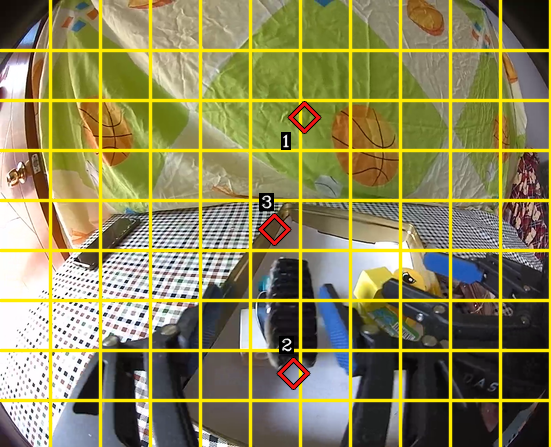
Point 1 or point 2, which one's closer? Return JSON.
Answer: {"estimate": "point 2"}
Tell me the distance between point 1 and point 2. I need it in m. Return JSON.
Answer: {"estimate_m": 0.353}
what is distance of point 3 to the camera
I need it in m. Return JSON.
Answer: {"estimate_m": 0.280}
